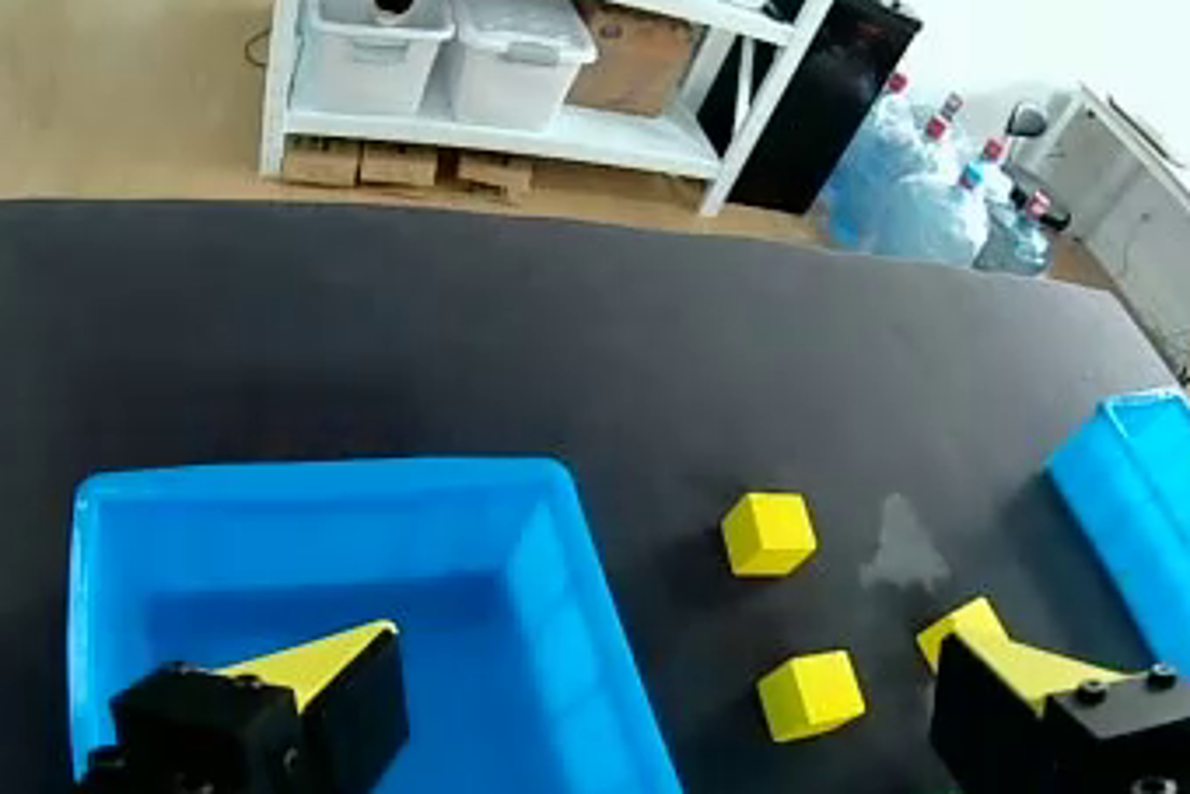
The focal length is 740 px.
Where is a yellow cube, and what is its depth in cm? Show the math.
Location: (768, 526)
Opposite edges: (726, 535), (813, 535)
Size in pixels = 813 - 726 = 87 px
True size ≈ 4.1 cm
Distance from the camera = focal length * true size / size in pixels = 740 * 4.1 / 87 = 34.9 cm
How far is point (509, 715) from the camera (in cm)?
25.0
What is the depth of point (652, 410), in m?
0.387
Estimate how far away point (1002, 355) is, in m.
0.586
